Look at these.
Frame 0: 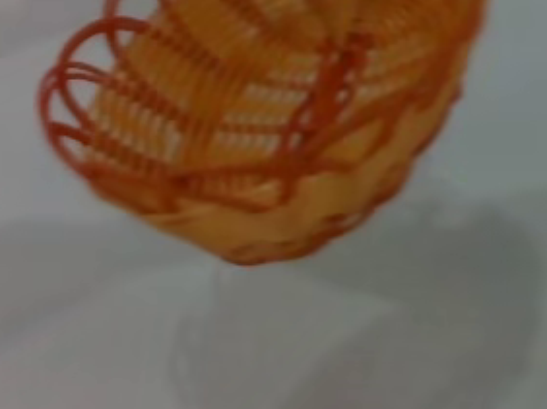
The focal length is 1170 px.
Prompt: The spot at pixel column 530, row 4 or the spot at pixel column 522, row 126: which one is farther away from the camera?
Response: The spot at pixel column 530, row 4

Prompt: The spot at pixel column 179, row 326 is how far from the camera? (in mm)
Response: 427 mm

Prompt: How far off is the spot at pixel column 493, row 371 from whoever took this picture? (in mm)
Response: 395 mm

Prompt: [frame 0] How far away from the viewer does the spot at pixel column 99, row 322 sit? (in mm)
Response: 430 mm

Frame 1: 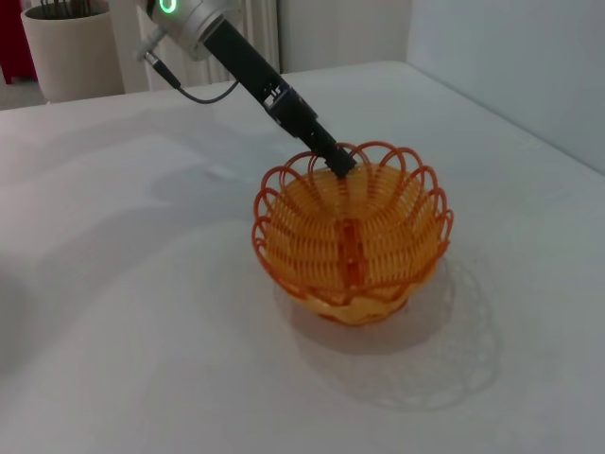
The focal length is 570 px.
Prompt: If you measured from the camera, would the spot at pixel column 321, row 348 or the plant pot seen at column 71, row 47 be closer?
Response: The spot at pixel column 321, row 348

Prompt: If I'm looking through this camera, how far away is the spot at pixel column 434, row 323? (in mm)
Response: 359 mm

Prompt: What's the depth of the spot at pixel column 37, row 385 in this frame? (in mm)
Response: 322 mm

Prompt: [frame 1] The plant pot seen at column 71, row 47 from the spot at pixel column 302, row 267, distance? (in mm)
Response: 1620 mm

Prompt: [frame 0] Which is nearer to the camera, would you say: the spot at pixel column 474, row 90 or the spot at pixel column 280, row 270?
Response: The spot at pixel column 280, row 270

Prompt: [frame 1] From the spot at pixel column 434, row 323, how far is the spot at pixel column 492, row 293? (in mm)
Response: 52 mm

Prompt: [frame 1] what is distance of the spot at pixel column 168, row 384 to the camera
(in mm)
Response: 320 mm

